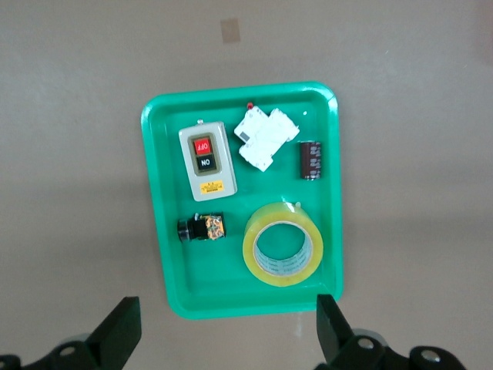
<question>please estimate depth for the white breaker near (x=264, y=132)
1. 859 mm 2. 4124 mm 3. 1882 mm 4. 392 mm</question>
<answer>4</answer>
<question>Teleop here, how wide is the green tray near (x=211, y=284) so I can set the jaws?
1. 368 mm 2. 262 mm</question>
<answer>2</answer>
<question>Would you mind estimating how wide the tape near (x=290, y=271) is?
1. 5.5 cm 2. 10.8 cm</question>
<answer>2</answer>
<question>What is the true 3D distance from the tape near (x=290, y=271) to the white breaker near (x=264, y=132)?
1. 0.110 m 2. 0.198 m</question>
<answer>2</answer>
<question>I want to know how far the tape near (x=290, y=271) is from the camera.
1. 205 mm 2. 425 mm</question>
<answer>2</answer>
